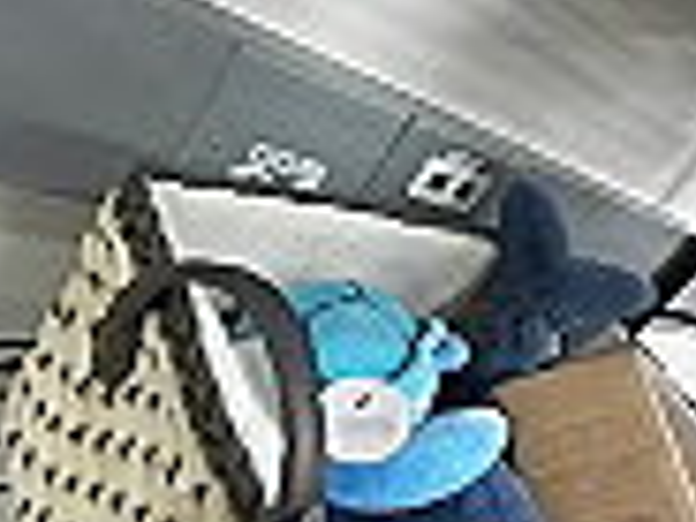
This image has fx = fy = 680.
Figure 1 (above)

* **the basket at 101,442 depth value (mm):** 300
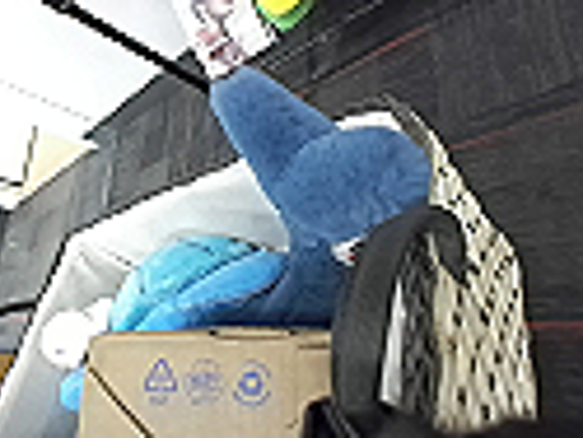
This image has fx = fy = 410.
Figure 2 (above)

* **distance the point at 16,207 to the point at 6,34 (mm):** 1949
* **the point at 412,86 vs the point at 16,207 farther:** point at 16,207
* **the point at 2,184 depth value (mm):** 2667
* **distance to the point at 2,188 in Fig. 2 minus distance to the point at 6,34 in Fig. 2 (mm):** 1348
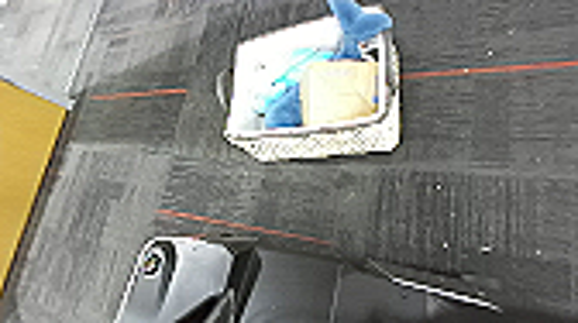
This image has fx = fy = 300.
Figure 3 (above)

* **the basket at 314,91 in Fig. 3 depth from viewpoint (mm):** 638
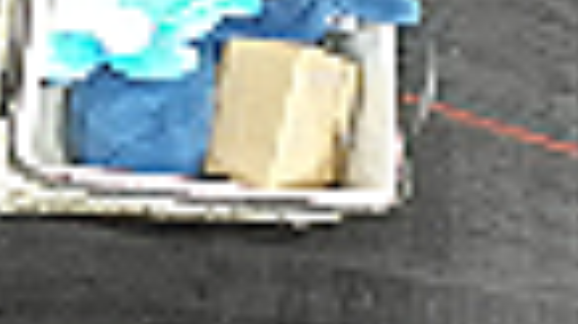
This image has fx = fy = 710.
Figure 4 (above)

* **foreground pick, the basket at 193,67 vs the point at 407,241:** basket at 193,67
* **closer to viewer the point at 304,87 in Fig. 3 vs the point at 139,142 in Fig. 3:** point at 304,87 in Fig. 3
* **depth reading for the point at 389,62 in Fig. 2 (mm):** 929
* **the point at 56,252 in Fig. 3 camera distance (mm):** 1191
